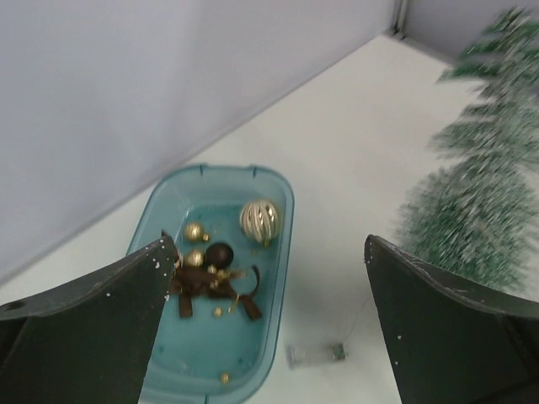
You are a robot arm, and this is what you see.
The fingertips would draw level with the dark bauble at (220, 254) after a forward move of 197 mm.
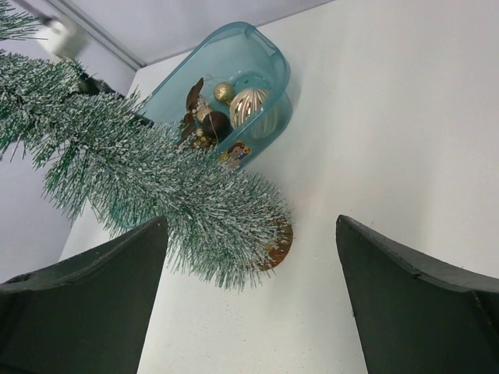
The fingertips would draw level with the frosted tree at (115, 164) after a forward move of 88 mm.
